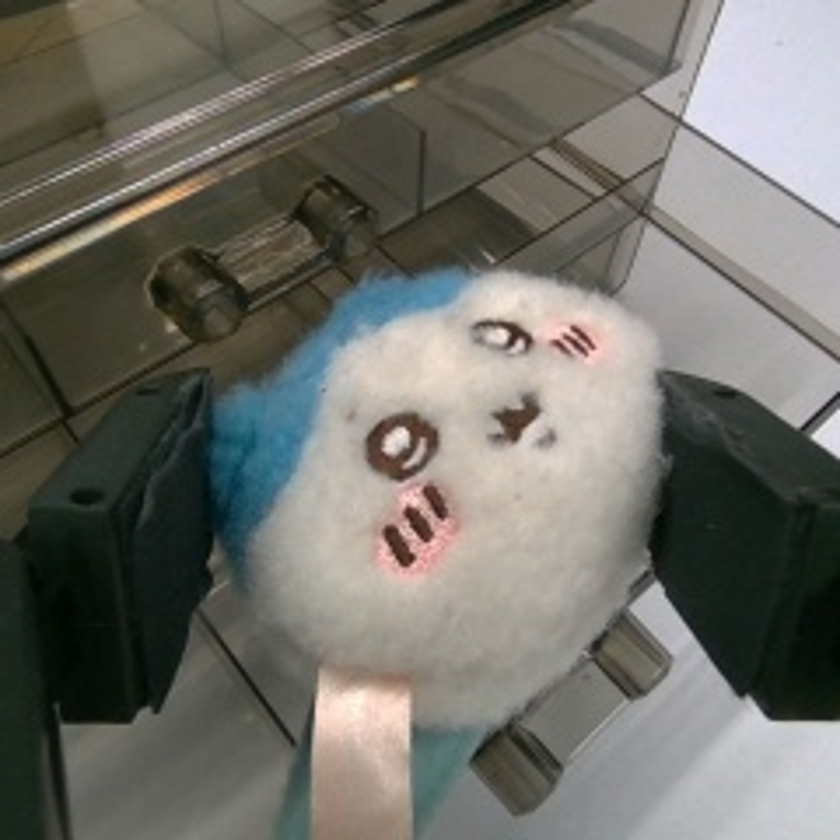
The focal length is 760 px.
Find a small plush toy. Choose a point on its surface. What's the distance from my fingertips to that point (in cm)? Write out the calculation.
Where the fingertips would meet: pixel (442, 470), depth: about 11.4 cm
Small plush toy: pixel (435, 456), depth: about 7.5 cm
Ahead = object depth - fingertip depth = 7.5 - 11.4 = -3.9 cm
Right of the fingertips: about -0.4 cm
Down from the fingertips: about -0.4 cm
Distance = sqrt(ahead^2 + right^2 + down^2) = sqrt((-3.9)^2 + (-0.4)^2 + (-0.4)^2) = 3.9 cm
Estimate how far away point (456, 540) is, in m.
0.073
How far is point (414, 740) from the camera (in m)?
0.080
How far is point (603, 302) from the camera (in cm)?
9.5
